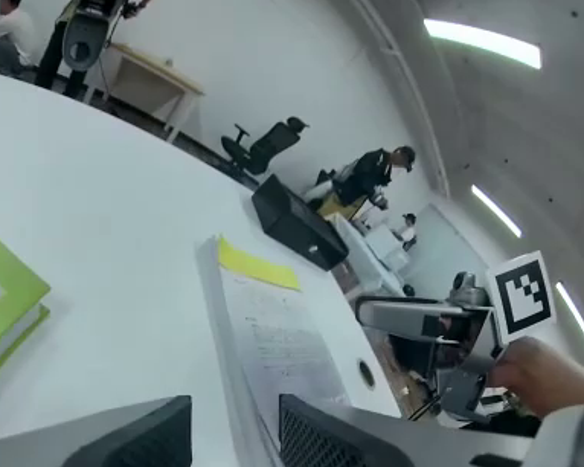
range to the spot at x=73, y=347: 9.2 centimeters
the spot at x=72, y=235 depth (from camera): 14.3 centimeters
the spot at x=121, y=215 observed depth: 20.6 centimeters
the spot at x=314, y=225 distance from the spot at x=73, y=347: 53.1 centimeters
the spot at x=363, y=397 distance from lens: 33.4 centimeters
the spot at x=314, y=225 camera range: 57.9 centimeters
